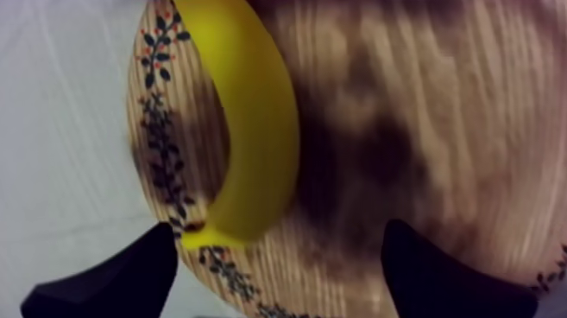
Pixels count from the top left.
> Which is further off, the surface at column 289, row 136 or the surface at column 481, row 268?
surface at column 481, row 268
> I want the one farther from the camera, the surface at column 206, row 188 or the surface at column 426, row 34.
surface at column 206, row 188
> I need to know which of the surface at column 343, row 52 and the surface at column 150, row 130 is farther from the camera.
surface at column 150, row 130
